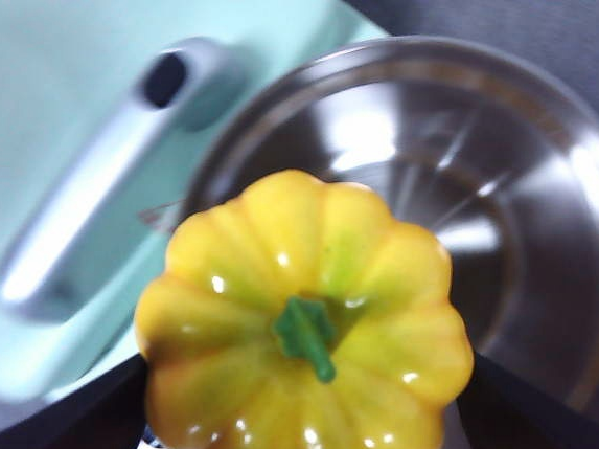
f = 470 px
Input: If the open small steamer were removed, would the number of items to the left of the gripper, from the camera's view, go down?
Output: no
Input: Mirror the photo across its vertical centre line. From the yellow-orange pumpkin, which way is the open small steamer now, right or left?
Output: left
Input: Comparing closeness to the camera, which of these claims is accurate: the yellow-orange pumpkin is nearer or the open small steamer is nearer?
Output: the yellow-orange pumpkin is nearer
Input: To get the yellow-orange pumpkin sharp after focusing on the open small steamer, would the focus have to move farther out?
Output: no
